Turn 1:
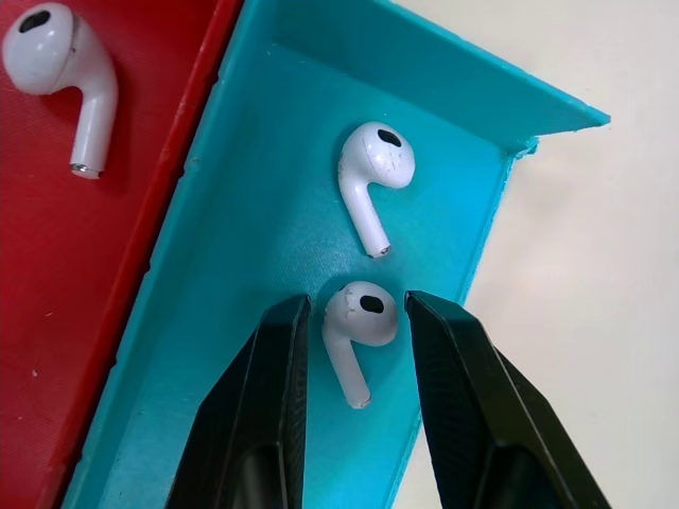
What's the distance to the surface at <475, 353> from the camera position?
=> 70 millimeters.
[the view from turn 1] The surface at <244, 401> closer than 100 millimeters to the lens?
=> Yes.
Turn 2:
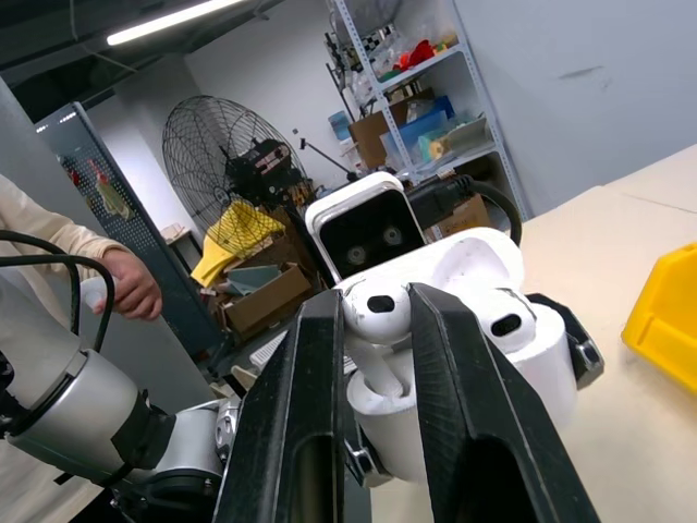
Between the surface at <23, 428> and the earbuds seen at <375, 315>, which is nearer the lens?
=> The earbuds seen at <375, 315>.
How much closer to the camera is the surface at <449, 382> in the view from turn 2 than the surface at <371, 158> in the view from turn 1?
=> 36 millimeters.
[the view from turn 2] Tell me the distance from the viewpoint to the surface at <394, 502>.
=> 303 millimeters.
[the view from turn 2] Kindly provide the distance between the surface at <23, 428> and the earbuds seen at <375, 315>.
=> 236 millimeters.
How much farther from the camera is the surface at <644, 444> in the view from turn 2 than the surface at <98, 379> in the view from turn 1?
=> 170 millimeters.
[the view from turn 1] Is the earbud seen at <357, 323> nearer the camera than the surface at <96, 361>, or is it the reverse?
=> The surface at <96, 361>.
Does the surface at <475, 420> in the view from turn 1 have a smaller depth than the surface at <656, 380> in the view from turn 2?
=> Yes.
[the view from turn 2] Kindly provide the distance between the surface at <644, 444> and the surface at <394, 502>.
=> 164 millimeters.
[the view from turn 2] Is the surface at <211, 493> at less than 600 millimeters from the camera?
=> Yes.
